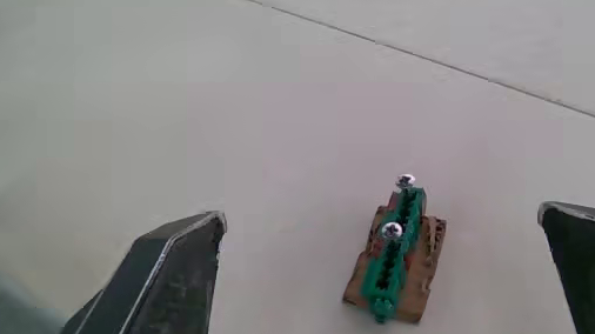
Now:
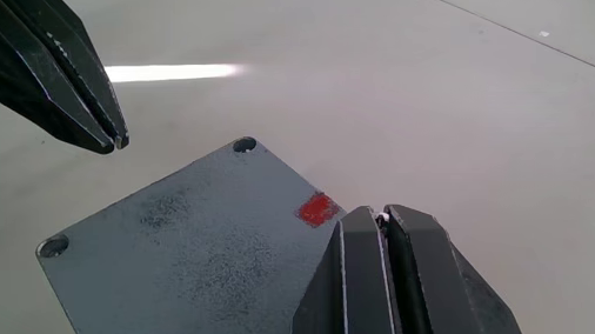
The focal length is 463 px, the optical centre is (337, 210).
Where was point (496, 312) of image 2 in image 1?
on the gripper
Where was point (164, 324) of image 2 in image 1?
out of view
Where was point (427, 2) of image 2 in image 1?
out of view
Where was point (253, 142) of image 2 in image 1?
out of view
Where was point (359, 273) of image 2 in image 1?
on the gripper
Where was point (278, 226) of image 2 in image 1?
out of view
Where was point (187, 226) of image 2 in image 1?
out of view
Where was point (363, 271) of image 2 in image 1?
on the gripper
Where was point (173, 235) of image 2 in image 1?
out of view
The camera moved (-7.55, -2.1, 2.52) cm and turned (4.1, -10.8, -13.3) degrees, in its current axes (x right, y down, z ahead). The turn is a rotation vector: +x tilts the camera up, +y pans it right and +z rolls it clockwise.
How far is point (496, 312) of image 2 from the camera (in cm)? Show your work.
Match in image 1: it moves with the camera, so can't triangulate
Depth ≈ 6.7 cm
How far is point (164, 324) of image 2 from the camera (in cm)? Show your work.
Match in image 1: out of view, so can't triangulate
Depth ≈ 11.1 cm
